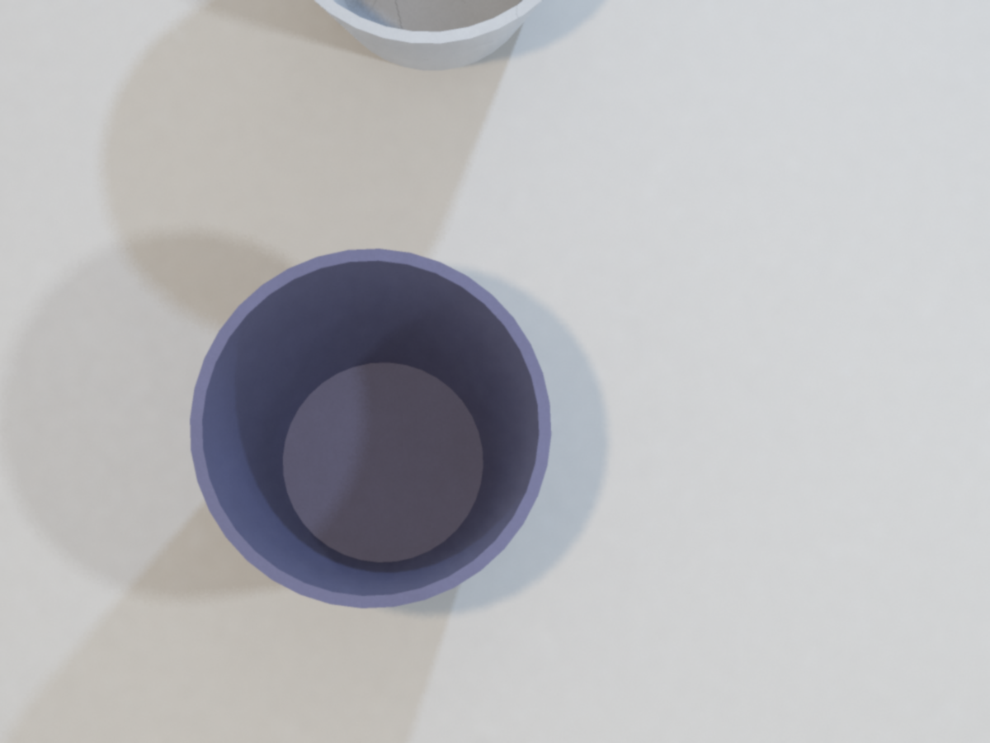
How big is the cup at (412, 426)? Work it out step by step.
Physical size ≈ 8.7 cm
Edges: (191, 435), (550, 421)
Size in the image = √((550 - 191)² + (435 - 421)²) = 359 px
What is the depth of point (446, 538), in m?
0.731
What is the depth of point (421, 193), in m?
0.747
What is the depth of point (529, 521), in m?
0.736
